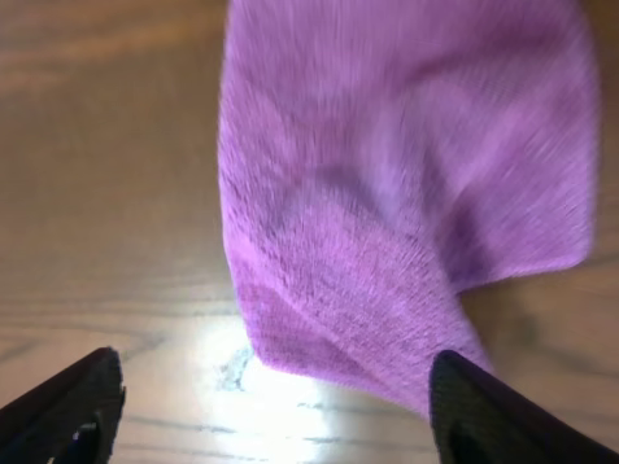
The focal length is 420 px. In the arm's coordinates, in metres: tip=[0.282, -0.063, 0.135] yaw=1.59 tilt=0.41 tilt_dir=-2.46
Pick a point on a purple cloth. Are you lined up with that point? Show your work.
Purple cloth: at (409, 103)
Where the gripper would land: (340, 263)
Offset right in the image: about 0.033 m
Offset up in the image: about 0.082 m
Image right, in the arm's axes = (cos(yaw), sin(yaw)) = (cos(1.59), sin(1.59)) = (-0.019, 1.000)
Image up, in the arm's axes = (-sin(yaw), cos(yaw)) = (-1.000, -0.019)
Move = offset right * image right + offset up * image up = 0.033 * (-0.019, 1.000) + 0.082 * (-1.000, -0.019) = (-0.083, 0.031) m
New position = tip + move = (0.282, -0.063) + (-0.083, 0.031) = (0.199, -0.032) m
Length of the move = sqrt((-0.083)^2 + 0.031^2) = 0.089 m
Lined up (within 0.02 m)? 0.089 >= 0.02, so no
